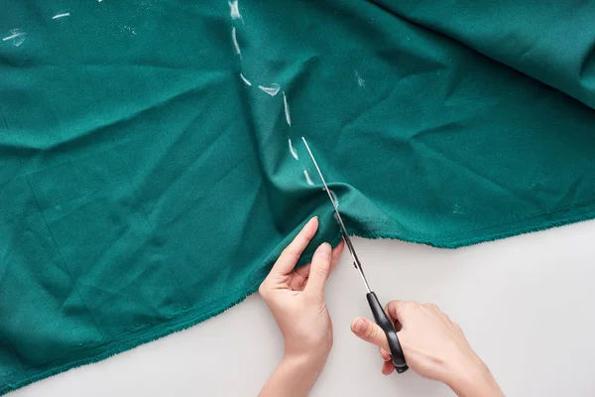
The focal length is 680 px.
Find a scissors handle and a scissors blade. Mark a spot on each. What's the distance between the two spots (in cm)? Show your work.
Scissors handle: pixel (388, 332), depth ≈ 69.5 cm
Scissors blade: pixel (339, 220), depth ≈ 73.8 cm
Offset across the image ≈ 12.3 cm
Depth offset = 73.8 - 69.5 = 4.3 cm
Distance = √(offset across the image² + depth offset²) = √(12.3² + 4.3²) = 13.0 cm
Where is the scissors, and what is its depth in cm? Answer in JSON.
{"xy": [371, 294], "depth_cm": 71.0}
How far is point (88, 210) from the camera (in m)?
0.75
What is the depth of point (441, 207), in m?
0.76
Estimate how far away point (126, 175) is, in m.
0.75
